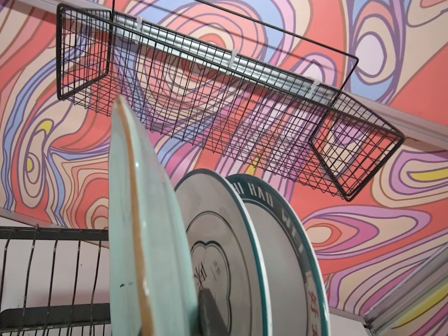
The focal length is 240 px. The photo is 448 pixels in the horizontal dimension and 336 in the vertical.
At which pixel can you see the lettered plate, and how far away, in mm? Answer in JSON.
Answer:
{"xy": [289, 250], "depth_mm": 191}

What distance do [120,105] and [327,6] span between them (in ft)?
1.371

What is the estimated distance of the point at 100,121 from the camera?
0.437 metres

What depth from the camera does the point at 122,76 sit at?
40.4 cm

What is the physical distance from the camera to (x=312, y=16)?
1.312 feet

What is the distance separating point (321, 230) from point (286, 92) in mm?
350

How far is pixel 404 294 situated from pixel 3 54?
39.37 inches

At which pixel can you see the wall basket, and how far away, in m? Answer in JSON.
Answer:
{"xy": [220, 105], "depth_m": 0.447}

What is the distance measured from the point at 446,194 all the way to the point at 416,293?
0.240m

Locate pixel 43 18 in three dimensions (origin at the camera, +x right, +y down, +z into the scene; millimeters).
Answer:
(-306, -238, 348)

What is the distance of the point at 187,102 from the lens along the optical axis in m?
0.439

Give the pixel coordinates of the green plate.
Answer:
[144,235]

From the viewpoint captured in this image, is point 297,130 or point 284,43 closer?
point 284,43

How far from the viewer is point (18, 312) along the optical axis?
30.2cm

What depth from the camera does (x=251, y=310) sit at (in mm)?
150

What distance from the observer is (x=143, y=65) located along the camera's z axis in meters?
0.401

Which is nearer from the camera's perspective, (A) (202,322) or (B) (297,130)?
(A) (202,322)

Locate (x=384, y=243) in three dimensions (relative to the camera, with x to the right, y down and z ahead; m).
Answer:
(0.348, 0.158, 0.611)

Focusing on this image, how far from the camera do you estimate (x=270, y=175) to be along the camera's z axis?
0.523m

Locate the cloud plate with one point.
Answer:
(216, 235)

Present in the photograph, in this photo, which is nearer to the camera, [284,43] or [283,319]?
[283,319]
